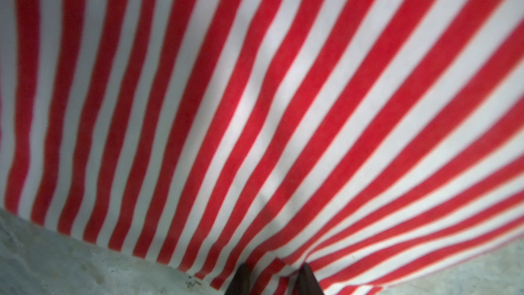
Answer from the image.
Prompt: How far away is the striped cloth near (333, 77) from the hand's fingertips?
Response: 84 mm

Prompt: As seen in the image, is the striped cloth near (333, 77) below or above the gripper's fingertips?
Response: above

